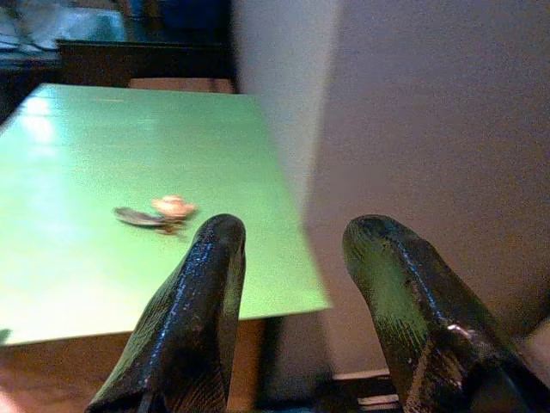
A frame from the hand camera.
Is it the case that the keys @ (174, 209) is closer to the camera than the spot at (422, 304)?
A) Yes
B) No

B) No

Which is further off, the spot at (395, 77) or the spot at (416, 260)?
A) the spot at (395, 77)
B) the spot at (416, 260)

A) the spot at (395, 77)

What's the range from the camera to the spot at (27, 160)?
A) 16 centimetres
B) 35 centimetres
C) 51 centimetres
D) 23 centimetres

C) 51 centimetres

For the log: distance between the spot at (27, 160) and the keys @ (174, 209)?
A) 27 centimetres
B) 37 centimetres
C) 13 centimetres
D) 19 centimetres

A) 27 centimetres

